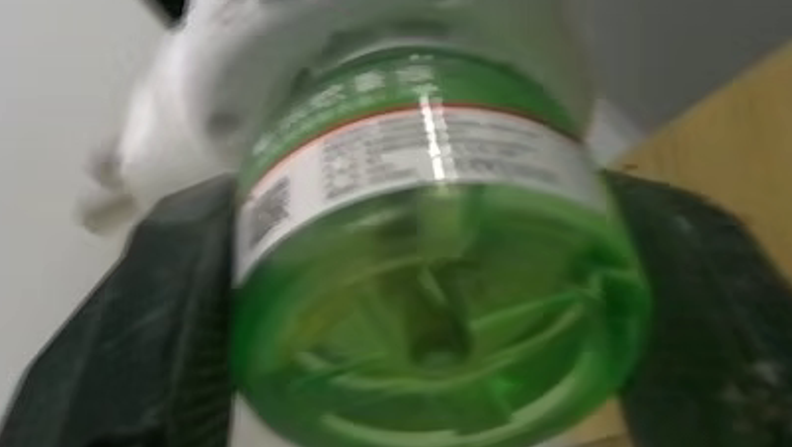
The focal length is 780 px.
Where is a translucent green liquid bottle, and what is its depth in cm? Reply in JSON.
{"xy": [443, 299], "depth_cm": 7.4}
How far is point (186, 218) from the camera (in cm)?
8.0
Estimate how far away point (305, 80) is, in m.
0.096
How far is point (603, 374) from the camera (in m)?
0.078
